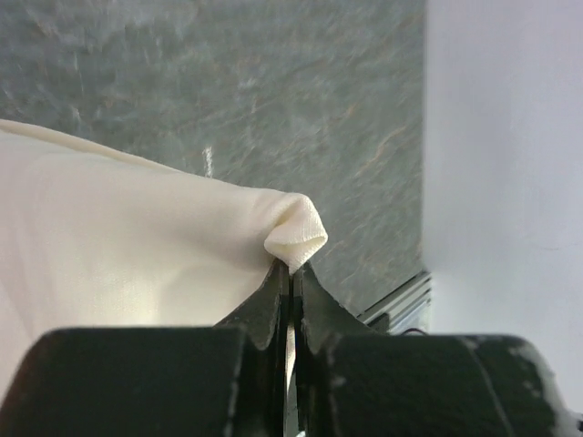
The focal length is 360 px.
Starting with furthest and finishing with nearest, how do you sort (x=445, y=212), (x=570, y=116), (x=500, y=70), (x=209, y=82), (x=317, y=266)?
(x=445, y=212)
(x=500, y=70)
(x=570, y=116)
(x=317, y=266)
(x=209, y=82)

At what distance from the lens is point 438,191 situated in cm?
79.7

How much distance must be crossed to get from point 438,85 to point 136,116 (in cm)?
63.6

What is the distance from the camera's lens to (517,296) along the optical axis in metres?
0.747

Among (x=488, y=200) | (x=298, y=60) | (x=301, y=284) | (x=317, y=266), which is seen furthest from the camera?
(x=488, y=200)

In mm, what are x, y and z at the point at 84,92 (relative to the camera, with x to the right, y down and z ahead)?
(-180, -108, 299)

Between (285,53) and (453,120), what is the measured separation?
446 millimetres

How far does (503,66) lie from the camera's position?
661 millimetres

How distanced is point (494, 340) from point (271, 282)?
0.275 feet

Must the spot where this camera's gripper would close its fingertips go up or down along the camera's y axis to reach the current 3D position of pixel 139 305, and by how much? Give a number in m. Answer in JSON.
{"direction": "down", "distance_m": 0.033}

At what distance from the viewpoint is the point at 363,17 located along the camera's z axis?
22.02 inches

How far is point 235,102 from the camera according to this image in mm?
409

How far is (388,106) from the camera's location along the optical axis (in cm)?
64.4

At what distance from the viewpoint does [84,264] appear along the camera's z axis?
0.218 meters

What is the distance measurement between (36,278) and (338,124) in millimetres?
436

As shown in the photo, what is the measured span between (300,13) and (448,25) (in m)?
0.405

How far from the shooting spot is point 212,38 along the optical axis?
377 mm

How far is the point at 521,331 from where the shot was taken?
2.497 ft

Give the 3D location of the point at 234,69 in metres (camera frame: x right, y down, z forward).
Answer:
(-0.070, -0.170, 0.402)

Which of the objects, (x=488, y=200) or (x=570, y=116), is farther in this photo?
(x=488, y=200)

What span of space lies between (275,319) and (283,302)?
0.52 inches

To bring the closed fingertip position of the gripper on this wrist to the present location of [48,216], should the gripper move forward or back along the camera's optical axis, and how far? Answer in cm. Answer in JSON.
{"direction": "forward", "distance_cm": 6.8}

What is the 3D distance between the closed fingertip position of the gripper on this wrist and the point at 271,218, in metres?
0.022

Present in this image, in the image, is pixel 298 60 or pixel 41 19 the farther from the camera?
pixel 298 60

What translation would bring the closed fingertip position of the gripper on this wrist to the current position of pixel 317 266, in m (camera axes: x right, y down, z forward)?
(0.034, 0.054, 0.412)

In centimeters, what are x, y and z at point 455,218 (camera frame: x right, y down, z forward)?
(35.1, -0.2, 78.9)

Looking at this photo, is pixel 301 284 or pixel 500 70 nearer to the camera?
pixel 301 284
